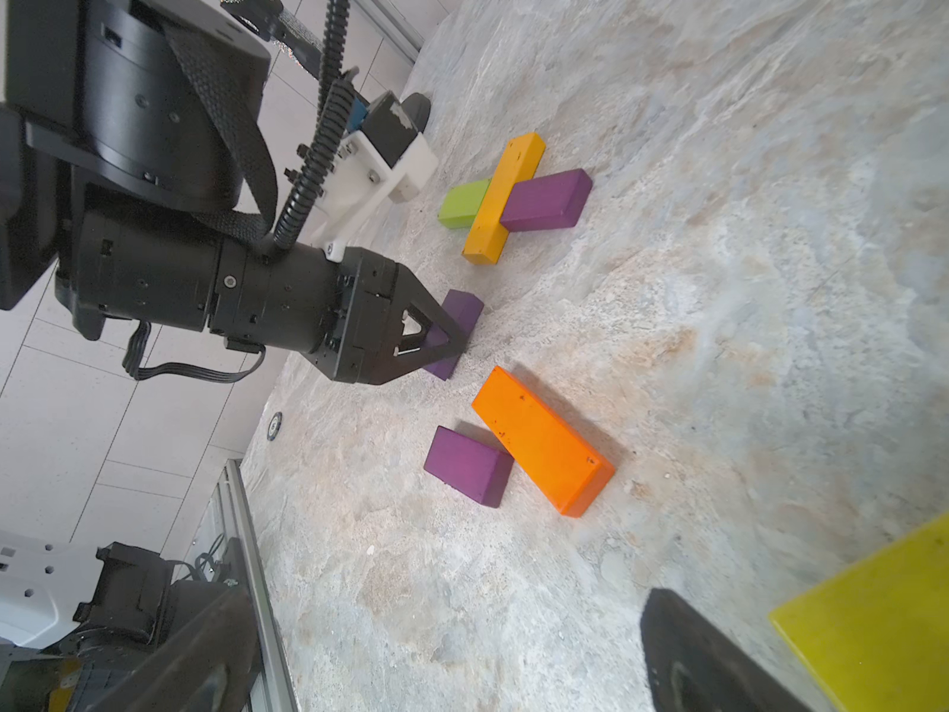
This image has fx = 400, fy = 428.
(1) How much lateral travel brings the tool tip in line with the yellow block at (518,164) (centimeters)? Use a full sentence.
Solution: Lining my fingers up with the yellow block at (518,164) takes a sideways move of 5.0 centimeters to the right.
(2) Should you shift left or right to be lined up with the green block at (462,199)? Use a full sentence.
Solution: Relative to my fingers, the green block at (462,199) is on my right.
(3) How far should the hand move laterally to line up with the purple block at (474,468) (centimeters)? Use a full sentence.
Solution: The lateral offset of the purple block at (474,468) from the gripper fingertips is 1.4 centimeters to the right.
(4) What distance is the green block at (462,199) from the camera at (centimeters)? Use a full sentence.
Solution: Along the camera's viewing axis, the green block at (462,199) is 34.4 centimeters out.
